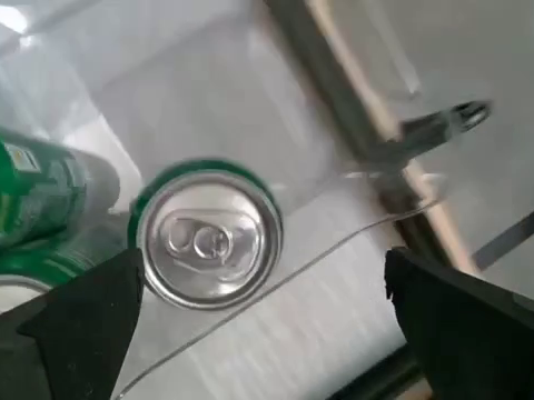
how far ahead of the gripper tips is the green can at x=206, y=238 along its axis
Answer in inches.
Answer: About 1.1 in.
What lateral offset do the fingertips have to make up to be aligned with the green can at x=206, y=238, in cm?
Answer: Probably 2.1 cm left.
